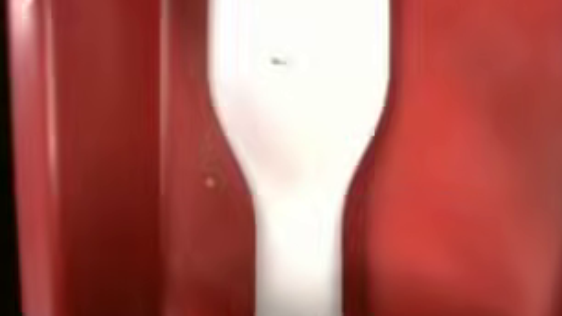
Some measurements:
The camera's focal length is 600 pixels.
What's the distance to the white fork at x=298, y=118 from the camera position?
=> 9 centimetres
What's the distance to the spot at pixel x=329, y=309 from the camera position?
=> 9 centimetres
What's the distance to the spot at pixel x=489, y=214 from the camera position?
=> 9 centimetres
What's the distance to the spot at pixel x=134, y=269 from the camera position?
=> 9 centimetres
What's the distance to the spot at pixel x=140, y=146 from the camera position?
=> 9 centimetres
